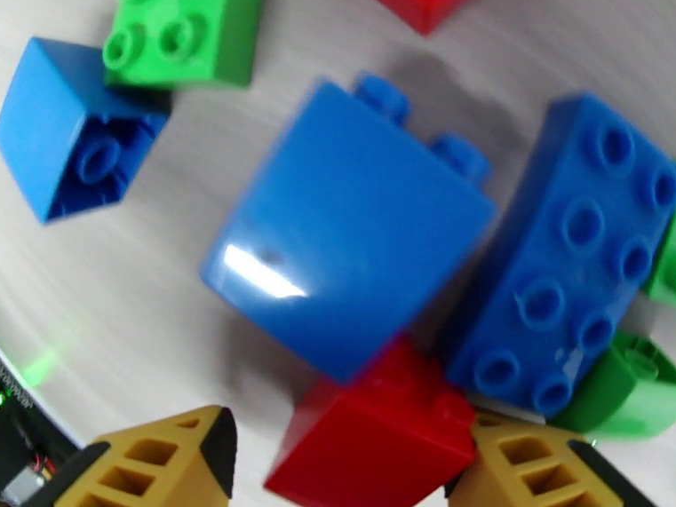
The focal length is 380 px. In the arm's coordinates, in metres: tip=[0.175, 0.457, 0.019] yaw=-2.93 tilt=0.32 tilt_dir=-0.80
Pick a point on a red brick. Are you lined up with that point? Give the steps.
Red brick: at (381, 438)
Where the gripper would land: (354, 426)
Offset right in the picture ≈ 0.008 m
Offset up in the picture ≈ 0.019 m, after correcting for the viewing angle (in raw pixels, the point is below the landing spot)
Picture right, in the arm's axes = (cos(yaw), sin(yaw)) = (cos(-2.93), sin(-2.93)) = (-0.978, -0.210)
Picture up, in the arm's axes = (-sin(yaw), cos(yaw)) = (0.210, -0.978)
Move = offset right · picture right + offset up · picture up = 0.008 · (-0.978, -0.210) + 0.019 · (0.210, -0.978) = (-0.004, -0.020) m
Target = tip + move = (0.175, 0.457) + (-0.004, -0.020) = (0.171, 0.437) m
Length of the move = √((-0.004)² + (-0.020)²) = 0.02040 m
Lined up (within 0.02 m)? 0.02040 ≥ 0.02, so no
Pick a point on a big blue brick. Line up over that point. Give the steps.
Big blue brick: at (347, 242)
Where the gripper would land: (354, 426)
Offset right in the picture ≈ 0.003 m
Offset up in the picture ≈ 0.055 m
Picture right, in the arm's axes = (cos(yaw), sin(yaw)) = (cos(-2.93), sin(-2.93)) = (-0.978, -0.210)
Picture up, in the arm's axes = (-sin(yaw), cos(yaw)) = (0.210, -0.978)
Move = offset right · picture right + offset up · picture up = 0.003 · (-0.978, -0.210) + 0.055 · (0.210, -0.978) = (0.009, -0.054) m
Target = tip + move = (0.175, 0.457) + (0.009, -0.054) = (0.184, 0.403) m
Length of the move = √(0.009² + (-0.054)²) = 0.055 m
Lined up already (within 0.02 m)? 0.055 ≥ 0.02, so no
